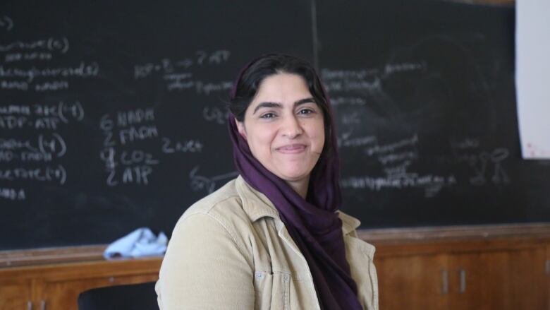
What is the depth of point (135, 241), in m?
2.344
